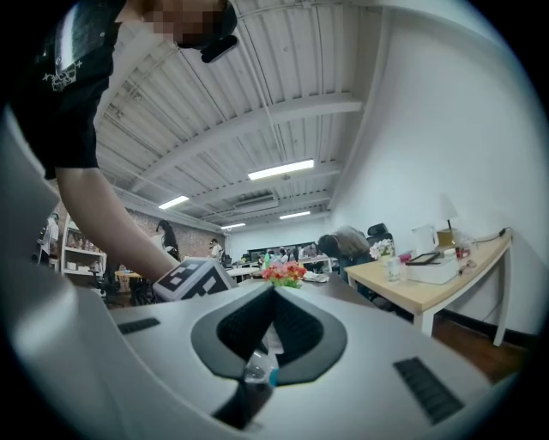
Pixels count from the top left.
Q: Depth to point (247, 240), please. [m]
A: 5.40
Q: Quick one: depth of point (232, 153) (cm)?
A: 251
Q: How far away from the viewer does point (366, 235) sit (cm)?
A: 247
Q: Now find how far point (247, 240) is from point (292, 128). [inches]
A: 175
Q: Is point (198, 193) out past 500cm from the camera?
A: No
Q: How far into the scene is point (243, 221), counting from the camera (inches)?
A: 212
